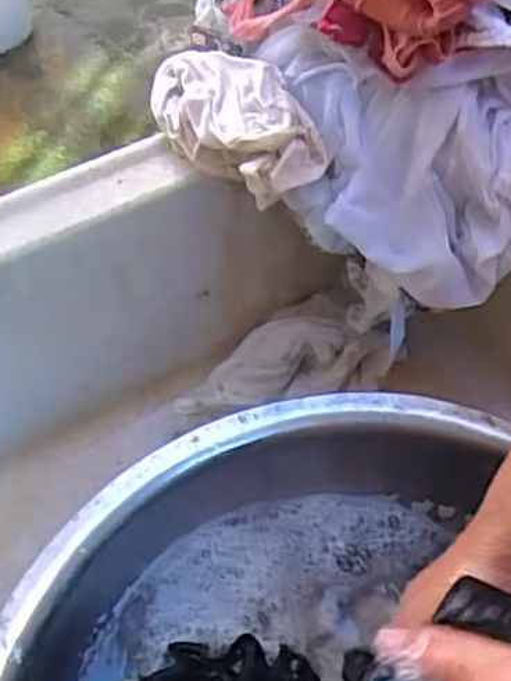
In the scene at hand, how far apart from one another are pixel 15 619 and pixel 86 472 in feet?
0.512

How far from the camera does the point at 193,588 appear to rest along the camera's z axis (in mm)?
495

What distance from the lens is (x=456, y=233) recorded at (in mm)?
474

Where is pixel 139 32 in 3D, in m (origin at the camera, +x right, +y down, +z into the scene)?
(-0.291, -0.774, 2.030)

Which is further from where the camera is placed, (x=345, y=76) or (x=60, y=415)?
(x=60, y=415)

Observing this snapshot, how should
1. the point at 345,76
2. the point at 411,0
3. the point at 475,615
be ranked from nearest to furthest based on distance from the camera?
the point at 475,615 < the point at 411,0 < the point at 345,76

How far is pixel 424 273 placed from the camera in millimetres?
464

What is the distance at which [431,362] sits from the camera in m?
0.612

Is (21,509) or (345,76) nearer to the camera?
(345,76)

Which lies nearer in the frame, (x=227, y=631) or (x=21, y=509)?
(x=227, y=631)

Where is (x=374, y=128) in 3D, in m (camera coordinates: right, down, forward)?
(0.066, -0.118, 0.449)

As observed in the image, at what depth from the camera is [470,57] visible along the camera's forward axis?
42.5cm

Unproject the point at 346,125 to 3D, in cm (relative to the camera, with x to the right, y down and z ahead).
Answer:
(5.0, -11.8, 44.1)

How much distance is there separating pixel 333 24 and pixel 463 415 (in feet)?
0.774

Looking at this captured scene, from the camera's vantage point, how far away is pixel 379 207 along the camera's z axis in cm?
45.1

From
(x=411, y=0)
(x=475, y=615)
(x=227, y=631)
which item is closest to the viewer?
(x=475, y=615)

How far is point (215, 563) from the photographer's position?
50.4 cm

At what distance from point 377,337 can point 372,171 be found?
168 mm

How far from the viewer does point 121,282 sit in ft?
1.639

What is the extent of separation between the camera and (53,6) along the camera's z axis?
6.134ft

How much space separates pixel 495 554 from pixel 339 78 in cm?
25.9

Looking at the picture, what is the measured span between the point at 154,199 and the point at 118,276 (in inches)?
2.36
